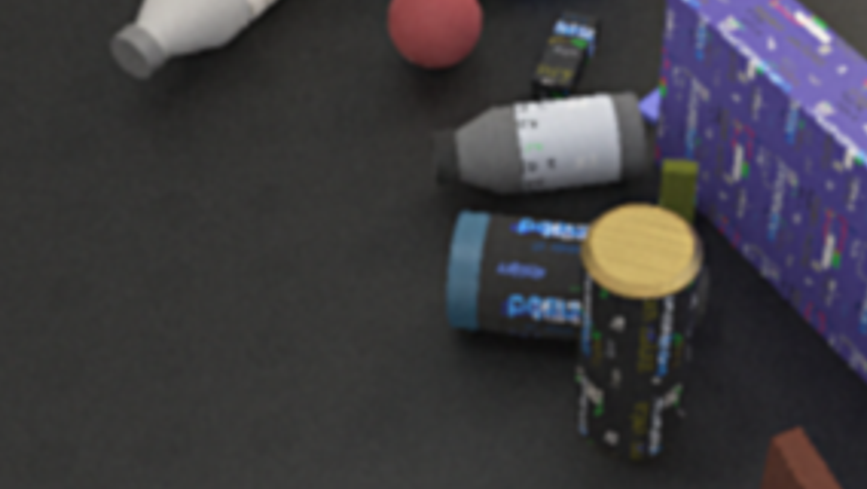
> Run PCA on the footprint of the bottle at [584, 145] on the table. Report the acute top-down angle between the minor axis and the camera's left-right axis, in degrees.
87
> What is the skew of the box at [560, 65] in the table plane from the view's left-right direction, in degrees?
69
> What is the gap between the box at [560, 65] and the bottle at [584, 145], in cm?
2.9
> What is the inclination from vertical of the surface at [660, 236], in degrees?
90
